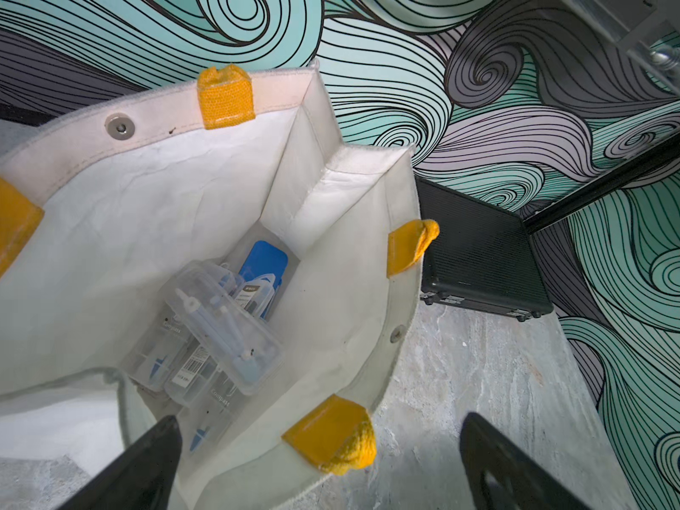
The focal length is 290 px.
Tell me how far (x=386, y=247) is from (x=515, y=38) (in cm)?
33.8

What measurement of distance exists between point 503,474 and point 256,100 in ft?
0.76

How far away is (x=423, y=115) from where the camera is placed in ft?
1.50

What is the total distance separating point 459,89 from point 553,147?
27.1 cm

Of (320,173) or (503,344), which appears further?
(503,344)

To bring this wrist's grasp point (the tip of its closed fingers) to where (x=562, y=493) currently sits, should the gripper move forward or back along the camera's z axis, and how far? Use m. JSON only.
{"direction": "back", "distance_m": 0.030}

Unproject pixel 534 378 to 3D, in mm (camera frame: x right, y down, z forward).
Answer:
(354, 214, 546)

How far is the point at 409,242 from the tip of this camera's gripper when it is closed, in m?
0.16

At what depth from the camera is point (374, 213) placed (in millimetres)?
262

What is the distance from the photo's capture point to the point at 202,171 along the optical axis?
229 millimetres

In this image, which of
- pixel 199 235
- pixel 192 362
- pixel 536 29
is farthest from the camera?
pixel 536 29

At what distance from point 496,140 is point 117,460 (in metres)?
0.61

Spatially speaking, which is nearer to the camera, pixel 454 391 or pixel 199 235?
pixel 199 235

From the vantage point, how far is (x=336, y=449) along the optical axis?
0.14 metres

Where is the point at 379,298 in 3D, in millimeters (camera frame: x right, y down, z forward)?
(31, 33, 232)

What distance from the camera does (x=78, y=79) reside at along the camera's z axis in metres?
0.32

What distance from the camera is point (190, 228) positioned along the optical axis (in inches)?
10.54

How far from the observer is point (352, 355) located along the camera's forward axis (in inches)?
8.34

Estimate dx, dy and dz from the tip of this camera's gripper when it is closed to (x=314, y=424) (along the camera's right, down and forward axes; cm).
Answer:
(-0.7, 3.3, 5.6)

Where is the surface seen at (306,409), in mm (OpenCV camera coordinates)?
(-20, 85, 165)

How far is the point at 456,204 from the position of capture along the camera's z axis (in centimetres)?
54.3

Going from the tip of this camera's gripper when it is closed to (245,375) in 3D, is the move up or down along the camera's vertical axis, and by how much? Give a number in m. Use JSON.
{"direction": "down", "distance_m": 0.042}

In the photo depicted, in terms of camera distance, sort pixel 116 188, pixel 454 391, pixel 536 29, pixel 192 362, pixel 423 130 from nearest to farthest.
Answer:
pixel 116 188, pixel 192 362, pixel 536 29, pixel 454 391, pixel 423 130

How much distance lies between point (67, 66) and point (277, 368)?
1.288 ft

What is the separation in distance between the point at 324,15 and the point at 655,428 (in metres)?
0.86

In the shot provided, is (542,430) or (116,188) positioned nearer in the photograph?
(116,188)

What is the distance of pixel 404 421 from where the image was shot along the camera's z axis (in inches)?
15.28
